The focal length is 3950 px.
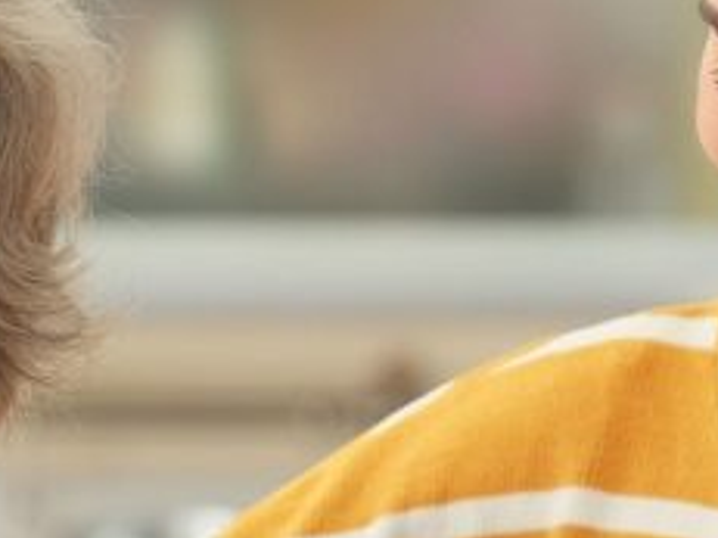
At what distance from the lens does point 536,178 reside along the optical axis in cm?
298

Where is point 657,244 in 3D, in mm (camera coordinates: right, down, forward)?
(224, -19, 2957)

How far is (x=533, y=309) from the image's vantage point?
2971mm

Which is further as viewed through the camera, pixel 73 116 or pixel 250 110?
pixel 250 110

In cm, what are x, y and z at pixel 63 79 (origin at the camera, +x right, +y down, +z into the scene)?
(-11, -7, 146)

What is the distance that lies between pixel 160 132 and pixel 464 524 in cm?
133

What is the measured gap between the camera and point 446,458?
5.56 ft

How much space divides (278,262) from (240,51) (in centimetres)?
16

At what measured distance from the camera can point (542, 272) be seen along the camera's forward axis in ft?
9.71

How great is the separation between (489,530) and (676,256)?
1290 mm

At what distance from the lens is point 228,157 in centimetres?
299

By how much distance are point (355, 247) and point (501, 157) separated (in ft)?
0.43

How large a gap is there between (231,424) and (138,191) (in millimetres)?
276

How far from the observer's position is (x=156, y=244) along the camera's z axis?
2.95m

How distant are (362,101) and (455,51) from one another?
8cm

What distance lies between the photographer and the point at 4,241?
1.48 meters

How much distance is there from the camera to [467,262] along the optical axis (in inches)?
117

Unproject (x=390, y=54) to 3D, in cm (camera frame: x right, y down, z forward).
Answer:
(2, -16, 296)

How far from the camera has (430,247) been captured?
297 centimetres

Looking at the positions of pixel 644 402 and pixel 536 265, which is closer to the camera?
pixel 644 402

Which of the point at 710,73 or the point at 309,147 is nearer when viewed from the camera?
the point at 710,73
